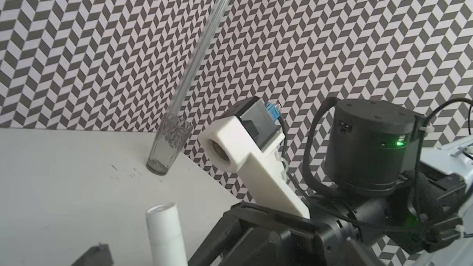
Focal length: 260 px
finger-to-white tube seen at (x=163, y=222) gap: 6 cm.
